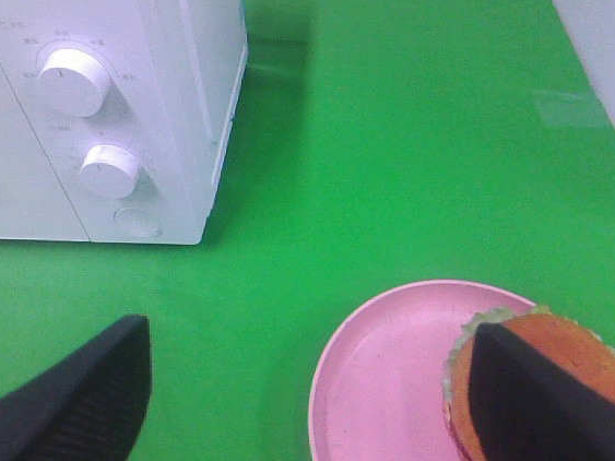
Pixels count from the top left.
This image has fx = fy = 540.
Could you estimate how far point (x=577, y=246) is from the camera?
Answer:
45.9 cm
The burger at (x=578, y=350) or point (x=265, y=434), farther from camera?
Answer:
point (x=265, y=434)
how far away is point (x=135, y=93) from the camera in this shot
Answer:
33.2 cm
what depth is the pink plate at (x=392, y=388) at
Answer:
38.2 cm
